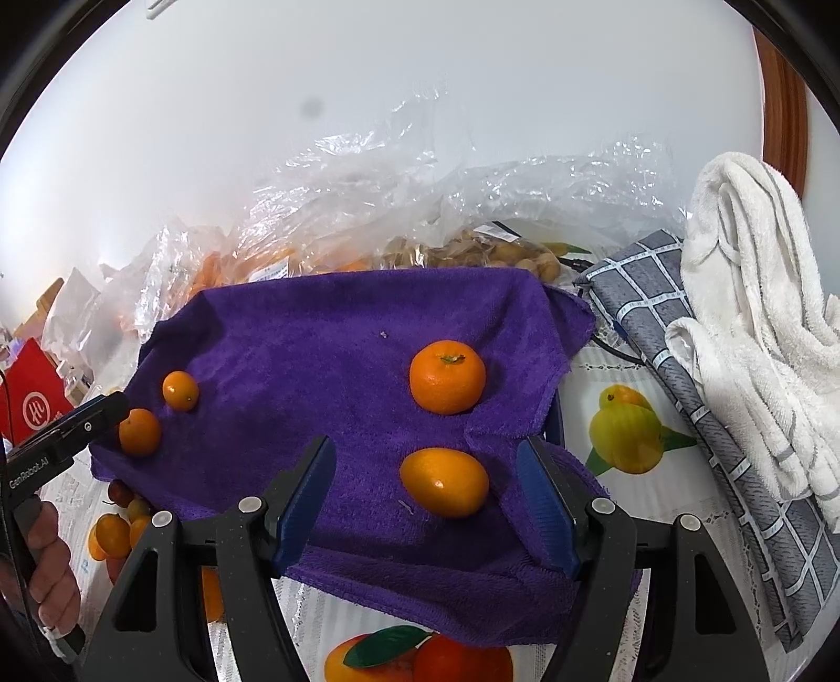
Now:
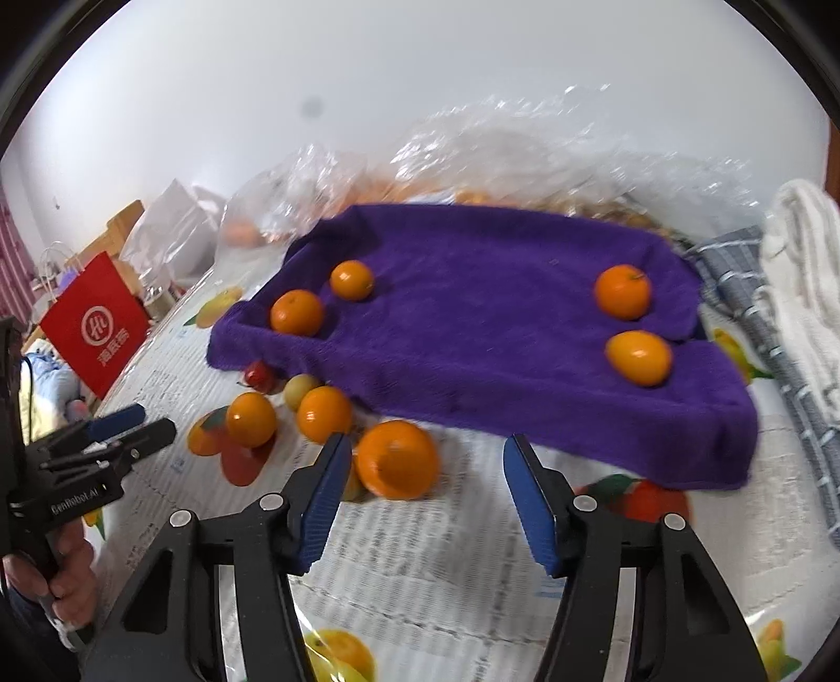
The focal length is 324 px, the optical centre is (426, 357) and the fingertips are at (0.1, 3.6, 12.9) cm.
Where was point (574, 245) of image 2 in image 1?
[411, 306]
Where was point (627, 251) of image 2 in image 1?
[479, 301]
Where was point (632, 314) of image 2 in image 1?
[454, 408]
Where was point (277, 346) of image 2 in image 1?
[121, 470]
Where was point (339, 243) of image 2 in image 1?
[182, 342]
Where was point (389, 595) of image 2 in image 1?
out of view
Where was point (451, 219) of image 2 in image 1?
[282, 296]
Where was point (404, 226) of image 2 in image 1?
[242, 310]
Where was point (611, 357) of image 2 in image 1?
[407, 484]
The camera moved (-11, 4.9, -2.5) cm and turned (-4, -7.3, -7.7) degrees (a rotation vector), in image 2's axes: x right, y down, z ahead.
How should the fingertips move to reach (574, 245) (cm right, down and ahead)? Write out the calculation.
Match in image 1: (411, 306)
Lens distortion: too large to triangulate
Depth by eye ≈ 26.3 cm
Right of the camera ≈ 13.6 cm
Down from the camera ≈ -10.3 cm
Offset = (right, down, depth) - fingertips = (13.6, -10.3, 26.3) - (0.1, 3.6, 12.9) = (13.5, -13.9, 13.4) cm
Between the fingers? no
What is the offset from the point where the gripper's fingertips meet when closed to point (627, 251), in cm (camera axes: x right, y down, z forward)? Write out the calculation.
Match in image 1: (479, 301)
Lens distortion: too large to triangulate
Depth by eye ≈ 24.0 cm
Right of the camera ≈ 18.1 cm
Down from the camera ≈ -9.6 cm
Offset = (right, down, depth) - fingertips = (18.1, -9.6, 24.0) - (0.1, 3.6, 12.9) = (18.0, -13.2, 11.1) cm
Between the fingers? no
